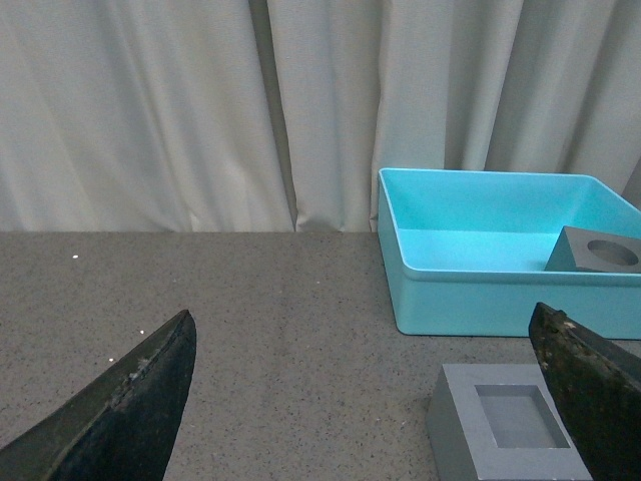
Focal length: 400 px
[request] Tell me if the point at (55, 326) is nearer to the camera than 210 mm. Format: JSON
[reply] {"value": false}
[request] Could you work out the distance between the point at (45, 74) and the point at (55, 326)? [millimetres] A rough figure will do. Format: JSON
[reply] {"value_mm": 302}
[request] Distance of the point at (300, 162) from the lens? [millimetres] A rough figure will do. Format: JSON
[reply] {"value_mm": 540}
[request] Estimate depth: the point at (471, 150). [millimetres] A rough figure will do. Format: JSON
[reply] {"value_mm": 570}
[request] Please tell me the depth of the point at (45, 74) as seen from the camera. [millimetres] A rough figure will do. Format: JSON
[reply] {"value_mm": 479}
